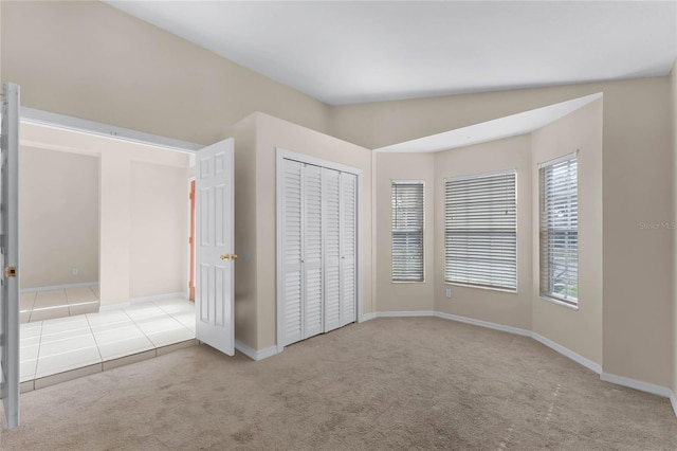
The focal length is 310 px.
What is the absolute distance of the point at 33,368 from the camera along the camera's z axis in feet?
8.73

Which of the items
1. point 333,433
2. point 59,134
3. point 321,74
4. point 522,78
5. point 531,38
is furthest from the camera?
point 59,134

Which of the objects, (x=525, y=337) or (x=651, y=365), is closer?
(x=651, y=365)

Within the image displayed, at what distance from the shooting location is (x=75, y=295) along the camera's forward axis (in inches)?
218

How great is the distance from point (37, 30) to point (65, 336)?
9.98 ft

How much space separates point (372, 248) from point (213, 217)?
7.35ft

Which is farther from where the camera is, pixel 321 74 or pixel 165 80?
pixel 321 74

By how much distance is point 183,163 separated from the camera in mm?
5535

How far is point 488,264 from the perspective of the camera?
13.6ft

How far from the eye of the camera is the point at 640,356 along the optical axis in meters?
2.58

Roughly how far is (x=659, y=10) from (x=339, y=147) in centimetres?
287

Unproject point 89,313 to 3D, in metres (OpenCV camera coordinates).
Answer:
(-3.56, 1.26, 4.44)

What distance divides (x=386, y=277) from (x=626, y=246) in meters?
2.67

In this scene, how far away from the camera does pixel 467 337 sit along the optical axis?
3.70 metres

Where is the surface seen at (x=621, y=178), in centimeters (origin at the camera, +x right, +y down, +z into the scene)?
(241, -40, 265)

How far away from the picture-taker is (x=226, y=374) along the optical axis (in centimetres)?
274

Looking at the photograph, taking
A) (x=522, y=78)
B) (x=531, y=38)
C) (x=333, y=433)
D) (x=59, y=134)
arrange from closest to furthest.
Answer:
(x=333, y=433) → (x=531, y=38) → (x=522, y=78) → (x=59, y=134)

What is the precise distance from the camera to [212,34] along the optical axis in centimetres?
306

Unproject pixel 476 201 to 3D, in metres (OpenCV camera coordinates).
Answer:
(1.87, -0.32, 4.22)

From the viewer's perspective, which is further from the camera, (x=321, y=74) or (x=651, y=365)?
(x=321, y=74)

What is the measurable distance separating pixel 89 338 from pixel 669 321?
5505 millimetres

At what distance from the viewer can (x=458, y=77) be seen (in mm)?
3316

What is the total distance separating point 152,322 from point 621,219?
17.2ft
